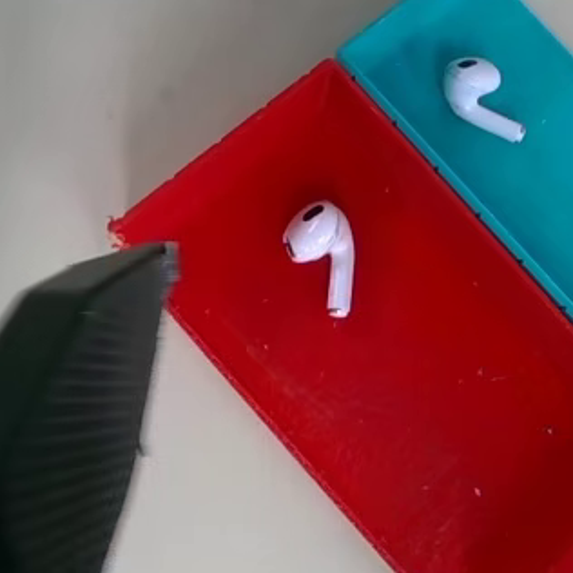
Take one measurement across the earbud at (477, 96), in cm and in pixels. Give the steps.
Actual size ~ 3.1 cm
Edge pixels: (461, 59), (495, 135)
Size in pixels = sqrt((495 - 461)**2 + (135 - 59)**2) = 83 px
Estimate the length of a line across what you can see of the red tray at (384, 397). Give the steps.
Actual size ~ 9.7 cm
Edge pixels: (305, 467), (526, 274)
Size in pixels = sqrt((526 - 305)**2 + (467 - 274)**2) = 293 px
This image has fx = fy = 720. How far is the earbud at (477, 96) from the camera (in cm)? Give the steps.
Depth = focal length * actual size / size in pixels = 720 * 3.1 / 83 = 26.9 cm
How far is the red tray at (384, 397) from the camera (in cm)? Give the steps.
Depth = focal length * actual size / size in pixels = 720 * 9.7 / 293 = 23.8 cm
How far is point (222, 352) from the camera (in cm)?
23.7
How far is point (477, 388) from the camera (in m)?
0.251
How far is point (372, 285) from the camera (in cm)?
25.1
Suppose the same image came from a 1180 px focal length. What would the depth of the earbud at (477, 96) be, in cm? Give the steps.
Depth = focal length * actual size / size in pixels = 1180 * 3.1 / 83 = 44.1 cm
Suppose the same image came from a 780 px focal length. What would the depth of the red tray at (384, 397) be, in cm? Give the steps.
Depth = focal length * actual size / size in pixels = 780 * 9.7 / 293 = 25.8 cm
